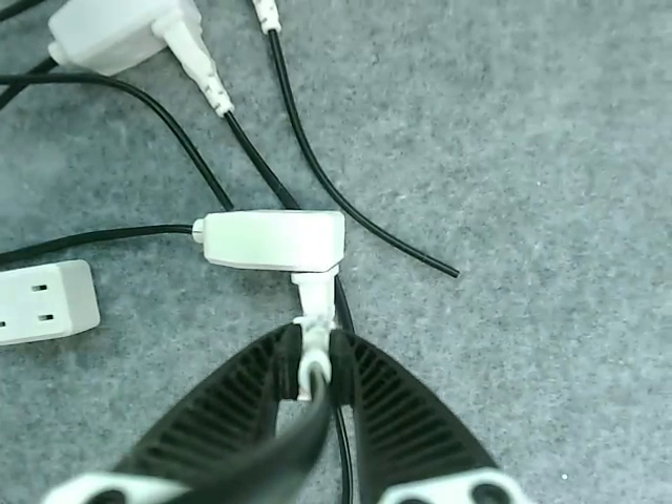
> Guess how far the two-prong plug near x=276, y=238 is from the lens. Give it in cm. Round it.
17
> What is the distance between the camera and the spot at pixel x=588, y=195? Give it in cm. Round it.
19
> Report the depth value at the white outlet socket block near x=41, y=303. Give it in cm. Round it.
18
> From where this photo was taken, how far away is the spot at pixel x=646, y=214? Give it in cm. Round it.
19
